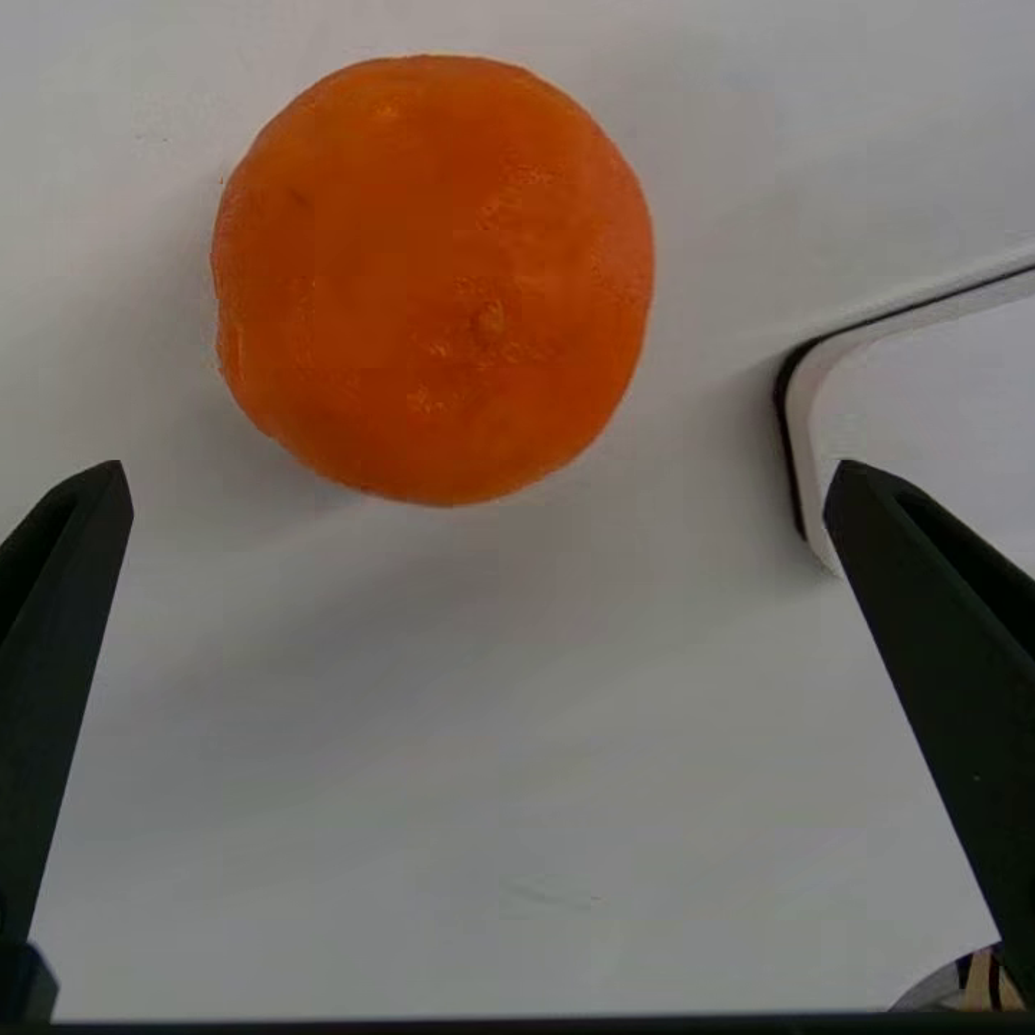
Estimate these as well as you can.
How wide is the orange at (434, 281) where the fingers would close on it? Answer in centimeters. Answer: 6.6 centimetres.
